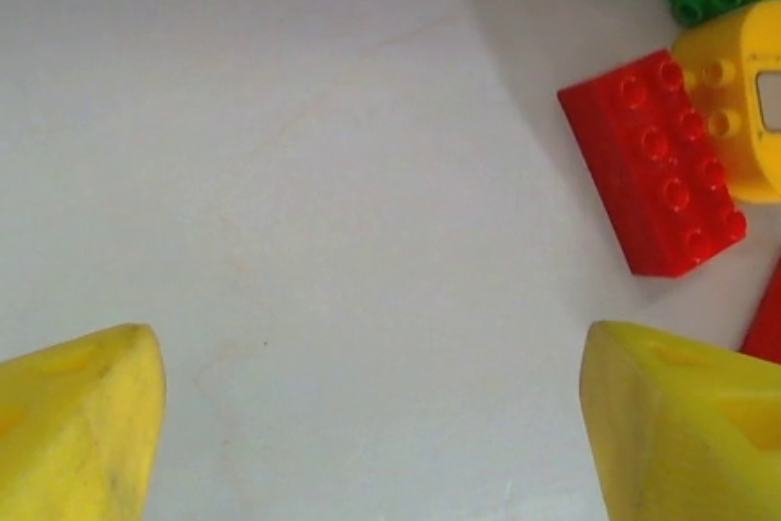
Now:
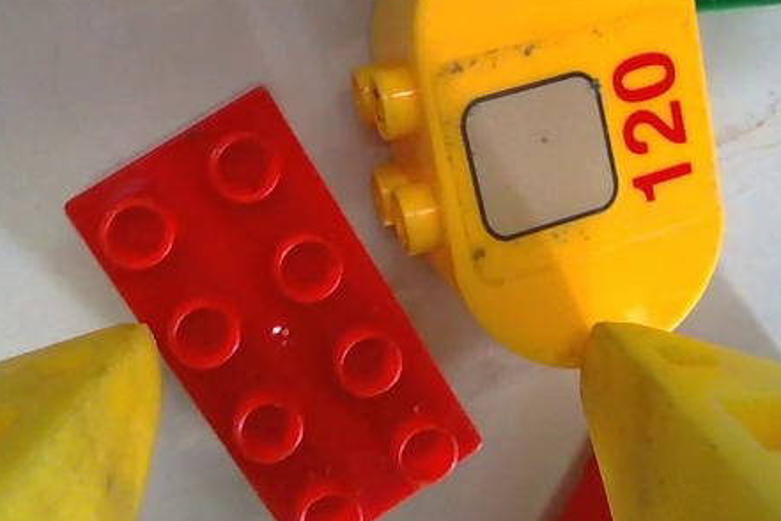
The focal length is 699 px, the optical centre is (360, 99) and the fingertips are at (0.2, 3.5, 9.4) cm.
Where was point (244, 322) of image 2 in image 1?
[668, 142]
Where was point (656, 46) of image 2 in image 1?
out of view
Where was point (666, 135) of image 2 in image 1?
out of view
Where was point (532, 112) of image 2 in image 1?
[778, 83]
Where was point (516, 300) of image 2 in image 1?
[772, 158]
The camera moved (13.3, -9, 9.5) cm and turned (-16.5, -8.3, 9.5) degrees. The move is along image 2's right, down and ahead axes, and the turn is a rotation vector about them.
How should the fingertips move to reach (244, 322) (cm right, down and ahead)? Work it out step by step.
In image 1: (668, 142)
Lens distortion: small
Corrected for the turn = (668, 142) rotated by (16.5, 8.3, -9.5) degrees = (798, -134)
Shift in x = 798 - 244 = 554 px
Pixels from centre = 798 - 360 = 438 px
Depth = (focal length * move right - pixels from centre * move ahead) / shift = (699 * 13.3 - 438 * 9.5) / 554 = (9296.7 - 4161) / 554 = 5135.7 / 554 = 9.3 cm
Right of the camera = (x - centre x) * depth / focal length = (244 - 360) * 9.3 / 699 = -1.5 cm
Down from the camera = (y - centre y) * depth / focal length = (322 - 99) * 9.3 / 699 = 3.0 cm
Offset = (right, down, depth) - fingertips = (-1.5, 3.0, 9.3) - (0.2, 3.5, 9.4) = (-1.7, -0.5, -0.1) cm
Would the fingertips close on that exact spot? yes
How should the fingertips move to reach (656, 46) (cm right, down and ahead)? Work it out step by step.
In image 1: out of view, so can't triangulate
Depth by eye ~ 9.2 cm
Right of the camera = (x - centre x) * depth / focal length = (656 - 360) * 9.2 / 699 = 3.9 cm
Down from the camera = (y - centre y) * depth / focal length = (46 - 99) * 9.2 / 699 = -0.7 cm
Offset = (right, down, depth) - fingertips = (3.9, -0.7, 9.2) - (0.2, 3.5, 9.4) = (3.7, -4.2, -0.2) cm
Would the fingertips close on that exact spot? no
